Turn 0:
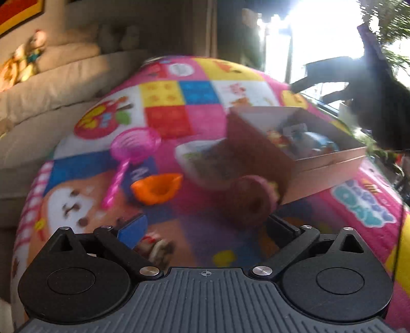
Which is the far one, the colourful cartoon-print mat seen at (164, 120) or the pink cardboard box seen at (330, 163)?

The colourful cartoon-print mat.

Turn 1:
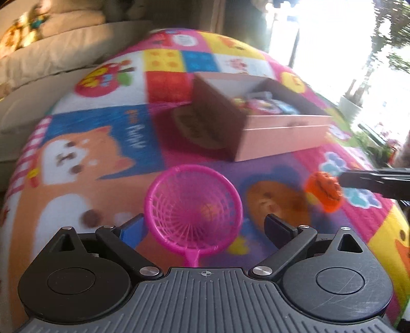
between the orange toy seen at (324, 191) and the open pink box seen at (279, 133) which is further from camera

The open pink box.

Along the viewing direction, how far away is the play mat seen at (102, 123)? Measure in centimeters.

28.7 centimetres.

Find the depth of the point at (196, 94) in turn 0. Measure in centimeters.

45.6 centimetres.

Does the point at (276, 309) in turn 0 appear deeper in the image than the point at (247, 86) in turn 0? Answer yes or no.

No.

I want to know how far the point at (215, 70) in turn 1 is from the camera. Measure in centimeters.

45.3 centimetres.

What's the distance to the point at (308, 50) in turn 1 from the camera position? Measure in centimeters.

202.7 centimetres.

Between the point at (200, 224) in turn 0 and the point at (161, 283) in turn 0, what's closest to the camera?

The point at (161, 283) in turn 0.

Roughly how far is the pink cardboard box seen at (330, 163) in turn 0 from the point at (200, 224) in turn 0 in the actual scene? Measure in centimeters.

19.2 centimetres.

